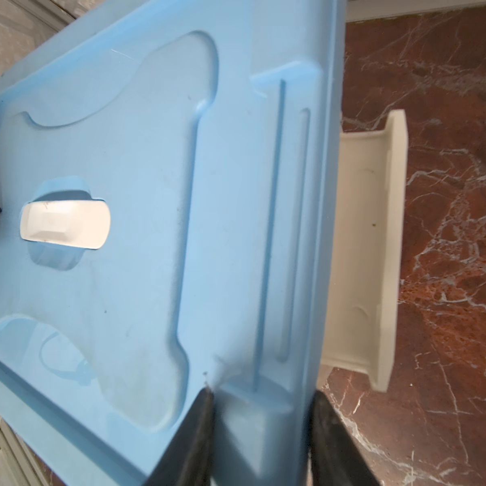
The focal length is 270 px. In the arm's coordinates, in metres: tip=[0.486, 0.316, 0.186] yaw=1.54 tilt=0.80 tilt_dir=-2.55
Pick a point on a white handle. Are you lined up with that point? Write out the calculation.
White handle: at (71, 223)
Going straight down, the gripper lands at: (254, 401)
Gap right in the image ~ -0.111 m
Gap up in the image ~ 0.071 m
Image right, in the arm's axes = (cos(yaw), sin(yaw)) = (cos(1.54), sin(1.54)) = (0.031, 1.000)
Image up, in the arm's axes = (-sin(yaw), cos(yaw)) = (-1.000, 0.031)
Move = gap right * image right + gap up * image up = -0.111 * (0.031, 1.000) + 0.071 * (-1.000, 0.031) = (-0.074, -0.109) m
Goal = tip + move = (0.486, 0.316) + (-0.074, -0.109) = (0.412, 0.207) m
Distance to move = sqrt((-0.074)**2 + (-0.109)**2) = 0.132 m
Lined up (within 0.02 m)? 0.132 >= 0.02, so no
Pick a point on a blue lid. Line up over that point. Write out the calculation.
Blue lid: at (169, 112)
Going straight down, the gripper lands at: (254, 401)
Gap right in the image ~ -0.037 m
Gap up in the image ~ 0.109 m
Image right, in the arm's axes = (cos(yaw), sin(yaw)) = (cos(1.54), sin(1.54)) = (0.031, 1.000)
Image up, in the arm's axes = (-sin(yaw), cos(yaw)) = (-1.000, 0.031)
Move = gap right * image right + gap up * image up = -0.037 * (0.031, 1.000) + 0.109 * (-1.000, 0.031) = (-0.110, -0.034) m
Goal = tip + move = (0.486, 0.316) + (-0.110, -0.034) = (0.376, 0.282) m
Distance to move = sqrt((-0.110)**2 + (-0.034)**2) = 0.115 m
Lined up before moving (within 0.02 m)? 0.115 >= 0.02, so no
